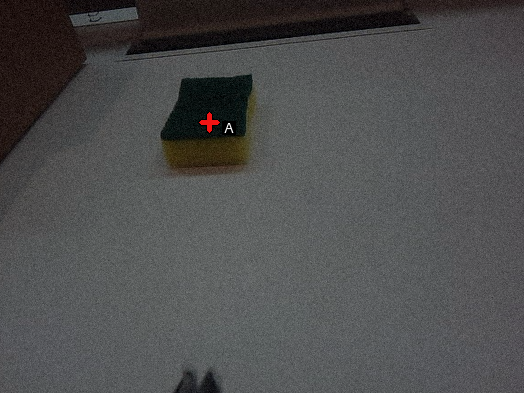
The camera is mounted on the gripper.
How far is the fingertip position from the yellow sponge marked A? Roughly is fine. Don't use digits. Twenty-seven centimetres
